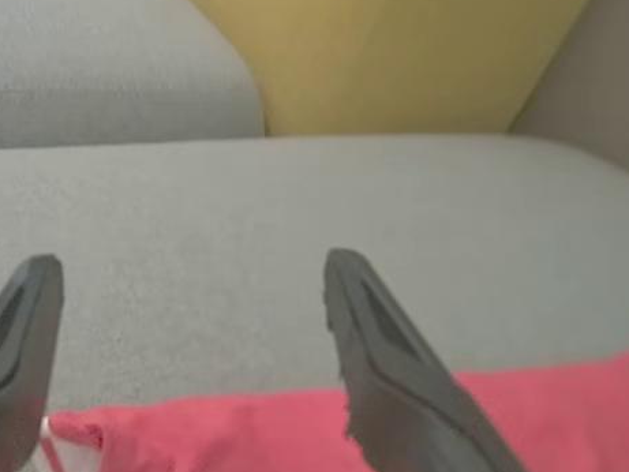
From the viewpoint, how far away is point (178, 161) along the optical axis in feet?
1.387

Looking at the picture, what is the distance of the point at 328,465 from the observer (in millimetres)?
236

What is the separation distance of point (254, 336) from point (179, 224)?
3.38 inches

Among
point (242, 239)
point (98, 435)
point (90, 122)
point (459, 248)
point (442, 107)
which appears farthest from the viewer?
point (442, 107)

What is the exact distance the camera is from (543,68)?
0.801 metres

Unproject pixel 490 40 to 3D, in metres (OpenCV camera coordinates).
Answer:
(0.173, -0.197, 0.704)

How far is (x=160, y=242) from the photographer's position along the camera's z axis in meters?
0.338

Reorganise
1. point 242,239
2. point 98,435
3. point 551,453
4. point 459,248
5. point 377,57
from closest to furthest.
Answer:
1. point 98,435
2. point 551,453
3. point 242,239
4. point 459,248
5. point 377,57

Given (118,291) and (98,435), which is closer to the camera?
(98,435)

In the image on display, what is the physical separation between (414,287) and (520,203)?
0.185m

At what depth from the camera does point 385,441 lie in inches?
3.34

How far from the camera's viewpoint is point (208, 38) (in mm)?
674

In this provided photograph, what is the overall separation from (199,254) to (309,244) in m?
0.070

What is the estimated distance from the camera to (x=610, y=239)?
0.536 m

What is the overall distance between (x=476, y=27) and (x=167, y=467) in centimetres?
58.5

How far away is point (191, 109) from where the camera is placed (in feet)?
1.971

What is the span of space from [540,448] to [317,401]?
92 mm

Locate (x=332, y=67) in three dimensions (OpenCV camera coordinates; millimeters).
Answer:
(16, -167, 669)

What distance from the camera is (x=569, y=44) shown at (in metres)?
0.827

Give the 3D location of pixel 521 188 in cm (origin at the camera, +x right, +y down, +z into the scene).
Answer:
(16.0, -3.8, 56.3)

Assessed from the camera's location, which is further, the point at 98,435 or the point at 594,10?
the point at 594,10

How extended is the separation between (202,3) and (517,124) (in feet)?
1.376

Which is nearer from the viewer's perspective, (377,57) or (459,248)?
(459,248)
